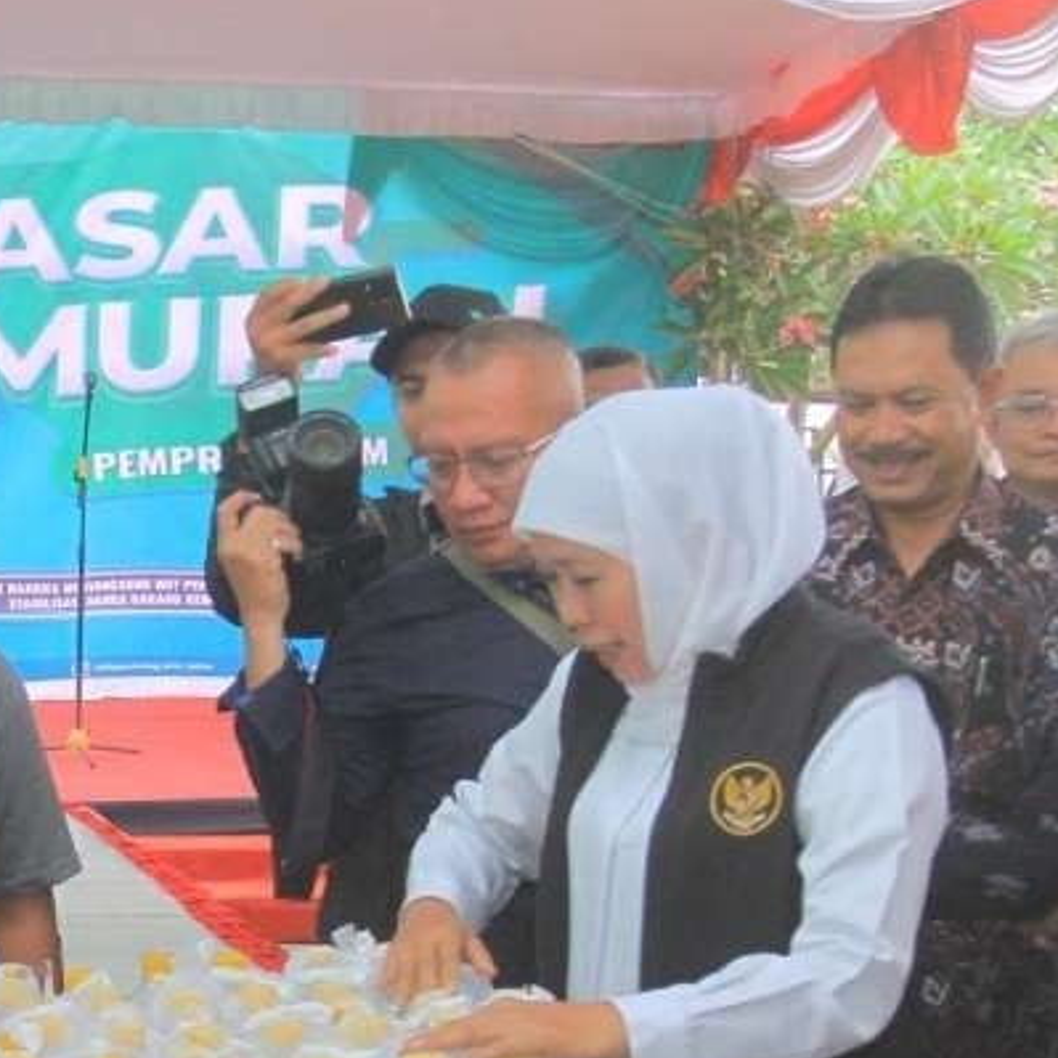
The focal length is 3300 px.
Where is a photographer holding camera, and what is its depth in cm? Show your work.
Position in the image: (401, 637)
Edges: (322, 929), (518, 322)
Apparent span = √((518 - 322)² + (929 - 322)²) = 638 px
True span ≈ 58.2 cm
Depth = focal length · true span / apparent span = 3300 · 58.2 / 638 = 301.0 cm
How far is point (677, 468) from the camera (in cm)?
238.3
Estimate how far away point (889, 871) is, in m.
2.29
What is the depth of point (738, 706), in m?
2.41
